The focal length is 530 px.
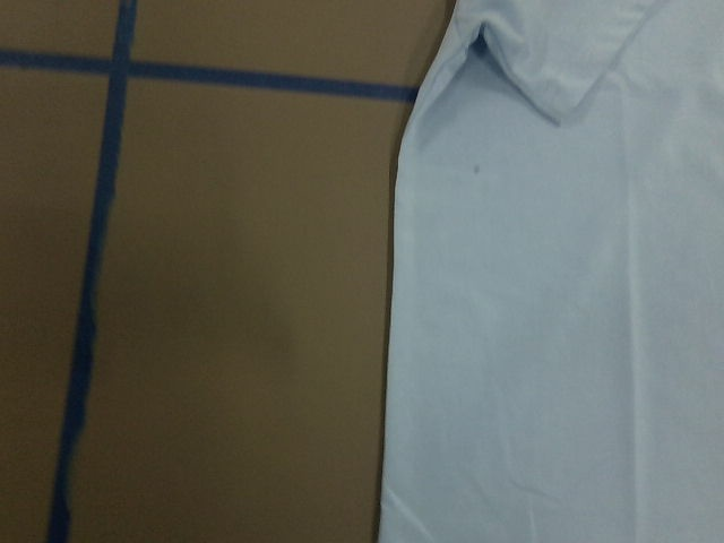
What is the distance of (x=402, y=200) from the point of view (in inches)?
11.48

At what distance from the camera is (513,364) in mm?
288

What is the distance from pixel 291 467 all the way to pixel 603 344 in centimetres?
18.3

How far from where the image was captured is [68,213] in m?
0.267

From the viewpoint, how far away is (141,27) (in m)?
0.285

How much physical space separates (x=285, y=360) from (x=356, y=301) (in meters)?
0.048

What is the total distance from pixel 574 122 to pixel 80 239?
281 millimetres

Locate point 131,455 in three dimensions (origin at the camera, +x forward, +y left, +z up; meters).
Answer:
(0.255, 0.112, -0.088)

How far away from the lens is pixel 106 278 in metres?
0.265

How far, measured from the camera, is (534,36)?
1.011ft

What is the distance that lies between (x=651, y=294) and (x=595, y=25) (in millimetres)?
167

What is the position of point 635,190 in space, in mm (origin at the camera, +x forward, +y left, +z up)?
(310, -161, 50)

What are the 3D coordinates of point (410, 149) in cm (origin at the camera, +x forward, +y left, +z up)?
(29.5, -2.7, 7.0)

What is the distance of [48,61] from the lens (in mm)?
276

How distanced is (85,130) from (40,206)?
45mm

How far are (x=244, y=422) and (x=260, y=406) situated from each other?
0.035ft

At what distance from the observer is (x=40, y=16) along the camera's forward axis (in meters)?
0.279

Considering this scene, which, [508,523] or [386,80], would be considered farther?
[386,80]

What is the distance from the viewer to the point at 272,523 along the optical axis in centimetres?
25.9

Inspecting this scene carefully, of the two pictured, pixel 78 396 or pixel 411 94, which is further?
pixel 411 94

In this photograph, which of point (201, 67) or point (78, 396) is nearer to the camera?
point (78, 396)
